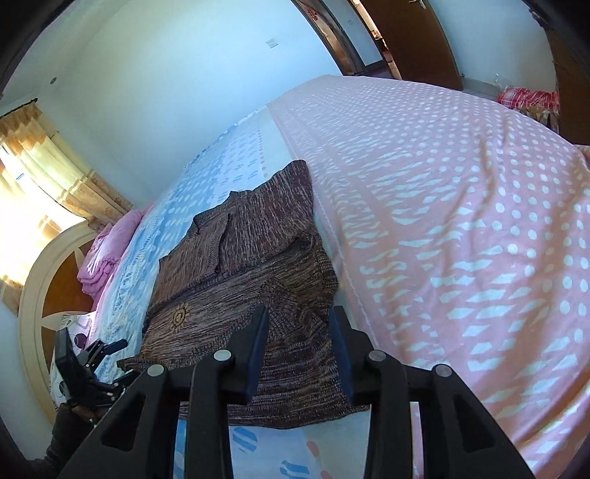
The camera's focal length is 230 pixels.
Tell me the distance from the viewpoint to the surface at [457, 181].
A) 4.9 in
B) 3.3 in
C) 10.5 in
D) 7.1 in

D

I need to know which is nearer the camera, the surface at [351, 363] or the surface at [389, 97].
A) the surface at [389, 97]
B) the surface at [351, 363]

B

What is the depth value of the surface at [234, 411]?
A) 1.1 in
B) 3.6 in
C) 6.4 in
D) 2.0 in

C

